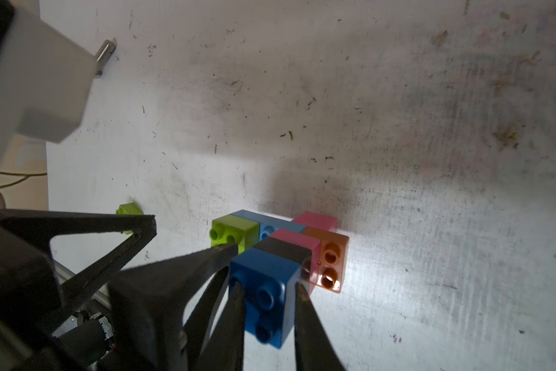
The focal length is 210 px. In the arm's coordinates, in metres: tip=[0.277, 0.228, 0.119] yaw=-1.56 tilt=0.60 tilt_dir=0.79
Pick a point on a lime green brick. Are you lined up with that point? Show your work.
Lime green brick: pixel (234, 229)
Going straight down, the gripper lands at: (270, 298)
Error right in the picture ≈ -0.054 m
Error up in the picture ≈ 0.011 m
Picture right, in the arm's axes = (cos(yaw), sin(yaw)) = (cos(-1.56), sin(-1.56)) = (0.011, -1.000)
Picture up, in the arm's axes = (-sin(yaw), cos(yaw)) = (1.000, 0.011)
Move = error right × picture right + error up × picture up = -0.054 × (0.011, -1.000) + 0.011 × (1.000, 0.011) = (0.010, 0.054) m
New position = tip + move = (0.277, 0.228) + (0.010, 0.054) = (0.287, 0.282) m
Distance to move = √(0.010² + 0.054²) = 0.055 m
Lined up (within 0.02 m)? 0.055 ≥ 0.02, so no
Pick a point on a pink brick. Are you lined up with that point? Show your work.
Pink brick: pixel (296, 238)
Going straight down, the gripper lands at: (270, 298)
Error right in the picture ≈ -0.002 m
Error up in the picture ≈ 0.013 m
Picture right, in the arm's axes = (cos(yaw), sin(yaw)) = (cos(-1.56), sin(-1.56)) = (0.011, -1.000)
Picture up, in the arm's axes = (-sin(yaw), cos(yaw)) = (1.000, 0.011)
Move = error right × picture right + error up × picture up = -0.002 × (0.011, -1.000) + 0.013 × (1.000, 0.011) = (0.013, 0.002) m
New position = tip + move = (0.277, 0.228) + (0.013, 0.002) = (0.290, 0.230) m
Distance to move = √(0.013² + 0.002²) = 0.013 m
Lined up (within 0.02 m)? 0.013 < 0.02, so yes
